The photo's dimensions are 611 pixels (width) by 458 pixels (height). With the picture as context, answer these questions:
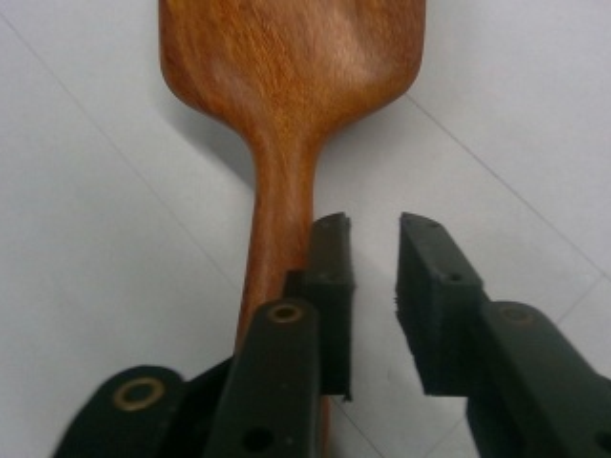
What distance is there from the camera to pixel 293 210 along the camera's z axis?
10.9cm

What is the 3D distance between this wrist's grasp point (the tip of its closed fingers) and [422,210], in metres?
0.041

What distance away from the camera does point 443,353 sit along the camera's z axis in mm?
74

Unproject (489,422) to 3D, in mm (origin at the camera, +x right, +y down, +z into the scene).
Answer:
(29, 30, 63)

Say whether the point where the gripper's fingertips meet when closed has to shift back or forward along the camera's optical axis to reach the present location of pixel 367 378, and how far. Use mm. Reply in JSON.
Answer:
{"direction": "forward", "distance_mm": 22}

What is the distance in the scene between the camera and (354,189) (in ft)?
0.482

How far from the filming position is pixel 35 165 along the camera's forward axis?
16.6 centimetres

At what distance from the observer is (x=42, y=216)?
16.0 cm

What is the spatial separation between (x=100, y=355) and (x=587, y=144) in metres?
0.185

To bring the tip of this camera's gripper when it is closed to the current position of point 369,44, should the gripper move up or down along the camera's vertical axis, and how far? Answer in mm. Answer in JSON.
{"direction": "up", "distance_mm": 59}

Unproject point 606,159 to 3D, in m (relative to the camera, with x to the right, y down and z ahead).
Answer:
(0.105, -0.024, 0.137)

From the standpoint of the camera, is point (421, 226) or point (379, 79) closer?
point (421, 226)

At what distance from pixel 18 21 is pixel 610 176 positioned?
9.42 inches

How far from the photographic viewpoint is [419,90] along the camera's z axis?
152 millimetres

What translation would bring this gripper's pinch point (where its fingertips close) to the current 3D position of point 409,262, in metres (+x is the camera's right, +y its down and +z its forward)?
(0.006, 0.001, -0.021)

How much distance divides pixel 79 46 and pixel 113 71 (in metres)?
0.020

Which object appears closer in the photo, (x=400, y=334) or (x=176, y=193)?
(x=400, y=334)

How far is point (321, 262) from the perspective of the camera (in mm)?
81

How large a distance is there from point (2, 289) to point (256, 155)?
10.9cm

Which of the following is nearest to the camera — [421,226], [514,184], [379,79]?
[421,226]

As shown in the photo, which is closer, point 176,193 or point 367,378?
point 367,378

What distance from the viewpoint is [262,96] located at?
120mm

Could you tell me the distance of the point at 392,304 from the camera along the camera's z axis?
137mm

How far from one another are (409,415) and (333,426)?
2.5cm

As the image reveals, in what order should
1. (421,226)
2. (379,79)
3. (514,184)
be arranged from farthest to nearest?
(514,184), (379,79), (421,226)

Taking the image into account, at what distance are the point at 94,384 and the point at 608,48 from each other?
0.719 ft

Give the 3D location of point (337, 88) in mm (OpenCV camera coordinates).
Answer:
(9, -40, 118)
